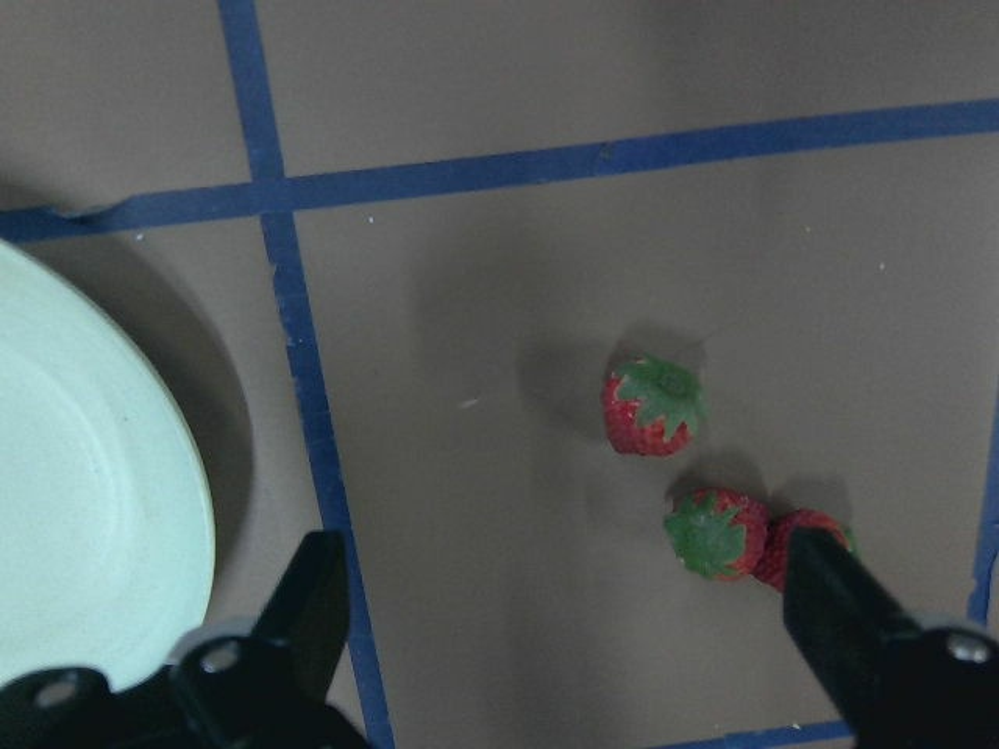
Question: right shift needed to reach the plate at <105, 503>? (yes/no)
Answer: No.

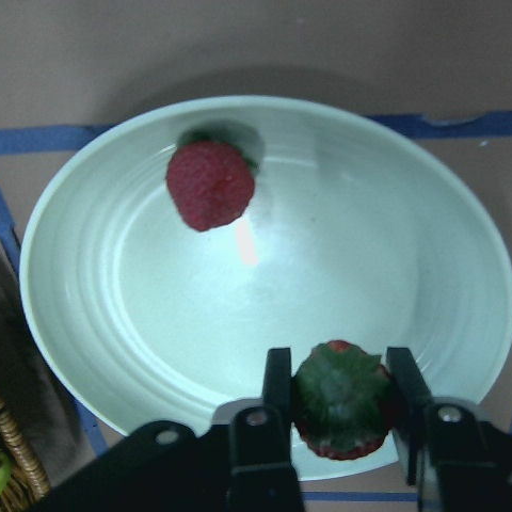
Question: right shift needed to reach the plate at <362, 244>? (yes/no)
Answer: Yes.

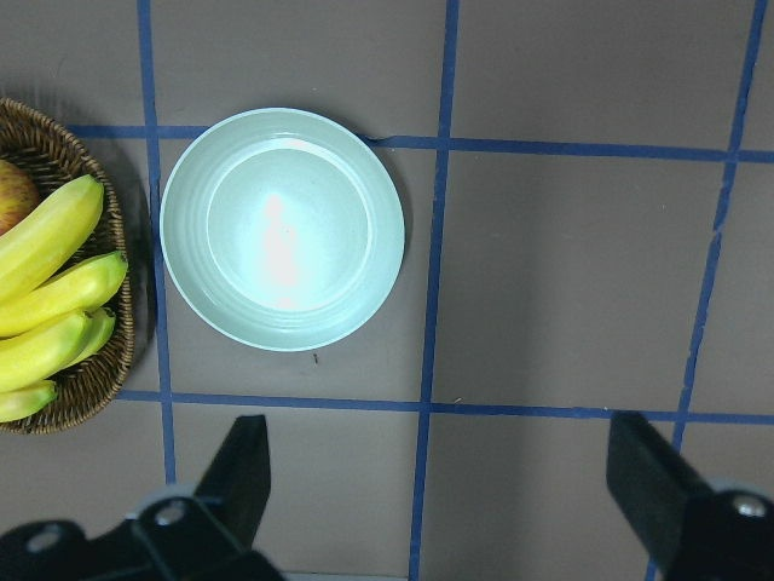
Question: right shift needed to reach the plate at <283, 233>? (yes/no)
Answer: No.

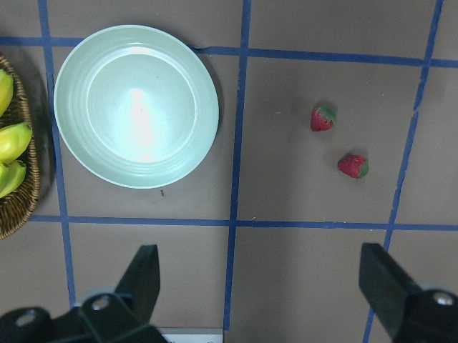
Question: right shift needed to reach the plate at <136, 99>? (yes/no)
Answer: No.

